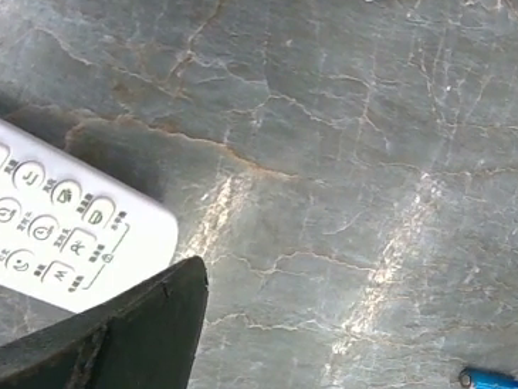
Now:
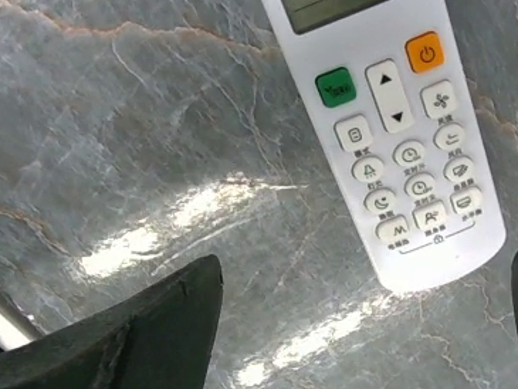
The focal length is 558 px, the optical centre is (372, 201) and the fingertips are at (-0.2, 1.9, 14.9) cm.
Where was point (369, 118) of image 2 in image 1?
out of view
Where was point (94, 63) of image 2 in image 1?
out of view
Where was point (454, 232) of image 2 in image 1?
[116, 243]
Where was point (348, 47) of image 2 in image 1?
out of view
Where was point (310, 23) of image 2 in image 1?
out of view
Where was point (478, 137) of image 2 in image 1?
[58, 157]
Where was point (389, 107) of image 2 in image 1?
out of view
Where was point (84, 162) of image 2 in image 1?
out of view
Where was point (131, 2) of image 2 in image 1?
out of view
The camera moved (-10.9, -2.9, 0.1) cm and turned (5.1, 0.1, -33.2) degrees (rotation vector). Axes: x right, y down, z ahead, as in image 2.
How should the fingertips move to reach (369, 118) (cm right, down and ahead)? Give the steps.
In image 1: out of view, so can't triangulate
Estimated depth ≈ 15.9 cm
Right of the camera = (x - centre x) · depth / focal length = (369 - 372) · 15.9 / 558 = -0.1 cm
Down from the camera = (y - centre y) · depth / focal length = (118 - 201) · 15.9 / 558 = -2.4 cm
Offset = (right, down, depth) - fingertips = (-0.1, -2.4, 15.9) - (-0.2, 1.9, 14.9) = (0.1, -4.3, 1.0) cm
Between the fingers? no
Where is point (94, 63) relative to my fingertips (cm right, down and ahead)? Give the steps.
In image 1: out of view, so can't triangulate
Estimated depth ≈ 15.7 cm
Right of the camera = (x - centre x) · depth / focal length = (94 - 372) · 15.7 / 558 = -7.8 cm
Down from the camera = (y - centre y) · depth / focal length = (63 - 201) · 15.7 / 558 = -3.9 cm
Offset = (right, down, depth) - fingertips = (-7.8, -3.9, 15.7) - (-0.2, 1.9, 14.9) = (-7.6, -5.8, 0.8) cm
Between the fingers? no
